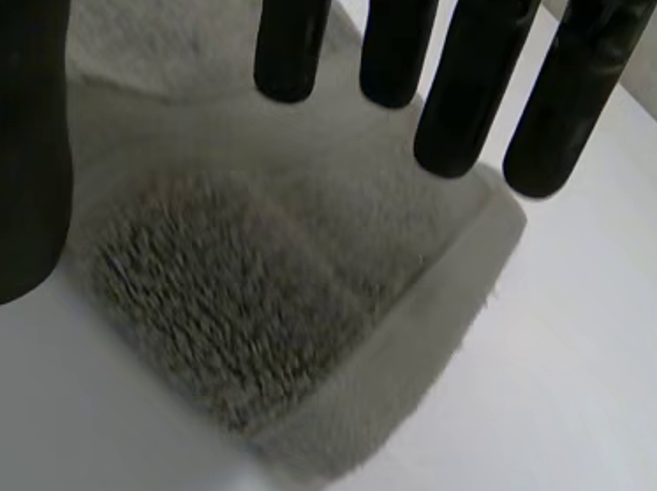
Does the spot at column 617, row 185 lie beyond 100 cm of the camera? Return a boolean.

false

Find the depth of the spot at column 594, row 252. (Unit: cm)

35.8

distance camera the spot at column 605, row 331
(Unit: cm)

31.1

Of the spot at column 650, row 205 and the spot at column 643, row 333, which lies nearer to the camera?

spot at column 643, row 333

